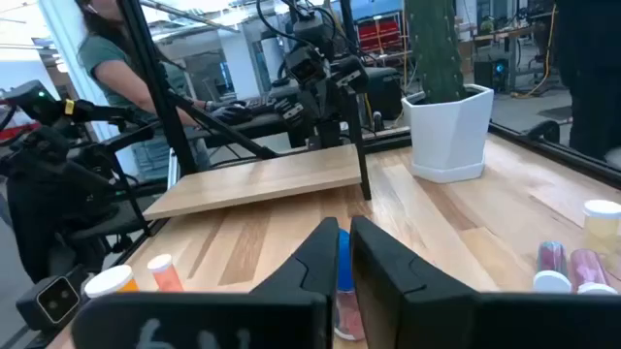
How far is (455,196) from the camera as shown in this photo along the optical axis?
19.54 inches

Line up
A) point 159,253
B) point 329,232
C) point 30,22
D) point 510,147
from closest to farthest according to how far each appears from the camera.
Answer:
point 329,232, point 159,253, point 510,147, point 30,22

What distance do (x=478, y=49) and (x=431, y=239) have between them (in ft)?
14.769

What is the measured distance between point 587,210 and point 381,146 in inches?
20.48

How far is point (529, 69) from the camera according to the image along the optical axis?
13.410 ft

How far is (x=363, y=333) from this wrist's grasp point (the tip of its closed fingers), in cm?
20.6

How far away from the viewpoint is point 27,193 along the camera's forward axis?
1.313m

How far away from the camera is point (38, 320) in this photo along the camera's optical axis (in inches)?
14.70

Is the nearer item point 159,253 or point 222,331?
point 222,331

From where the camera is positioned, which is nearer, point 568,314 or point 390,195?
point 568,314

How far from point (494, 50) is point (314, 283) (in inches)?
193.44

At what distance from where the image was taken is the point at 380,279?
0.065 meters

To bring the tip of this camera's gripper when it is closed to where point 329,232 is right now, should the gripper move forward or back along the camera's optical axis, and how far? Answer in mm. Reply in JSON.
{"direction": "back", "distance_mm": 17}

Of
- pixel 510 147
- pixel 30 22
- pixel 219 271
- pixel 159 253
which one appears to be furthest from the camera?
pixel 30 22

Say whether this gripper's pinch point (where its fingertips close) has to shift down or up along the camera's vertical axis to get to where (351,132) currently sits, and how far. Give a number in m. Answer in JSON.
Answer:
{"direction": "up", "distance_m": 0.103}

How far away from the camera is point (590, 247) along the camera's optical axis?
32.6 cm

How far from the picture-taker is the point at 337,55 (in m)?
0.559

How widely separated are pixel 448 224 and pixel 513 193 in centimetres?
13.1

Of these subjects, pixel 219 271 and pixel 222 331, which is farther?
pixel 219 271

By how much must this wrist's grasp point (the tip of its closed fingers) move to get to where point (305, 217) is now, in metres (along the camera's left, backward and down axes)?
(0.024, -0.443, 0.054)

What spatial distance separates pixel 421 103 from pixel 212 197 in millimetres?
425

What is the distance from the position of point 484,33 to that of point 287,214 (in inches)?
176.90

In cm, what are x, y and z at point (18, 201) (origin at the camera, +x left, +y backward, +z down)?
(123.7, -130.5, 10.3)

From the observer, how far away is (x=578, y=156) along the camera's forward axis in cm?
53.0

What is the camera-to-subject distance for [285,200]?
25.11 inches

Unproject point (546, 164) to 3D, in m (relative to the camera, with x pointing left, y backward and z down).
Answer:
(-0.407, -0.539, -0.022)

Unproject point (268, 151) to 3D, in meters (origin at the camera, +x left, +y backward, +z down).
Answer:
(0.114, -0.806, -0.064)
